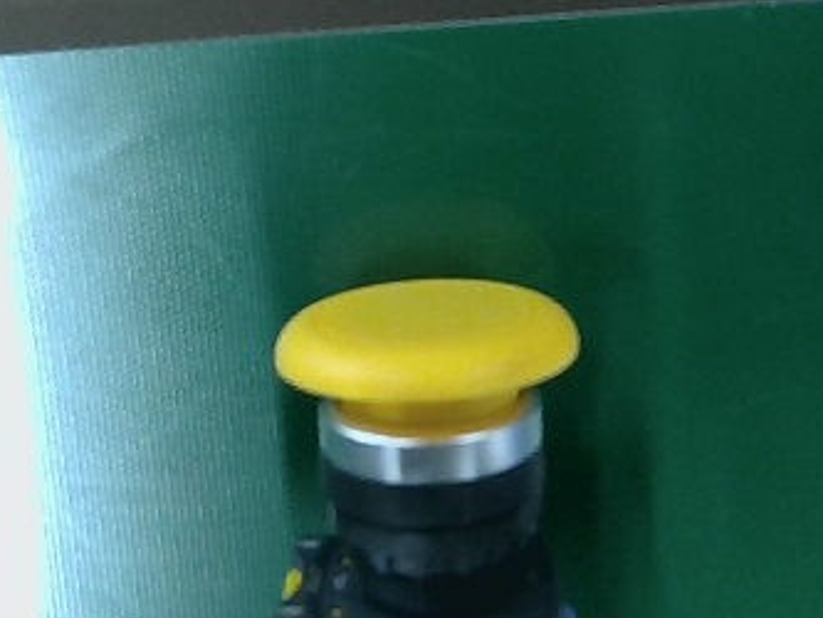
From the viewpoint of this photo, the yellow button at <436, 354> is 15 centimetres away.
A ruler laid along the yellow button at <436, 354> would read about 4 centimetres.
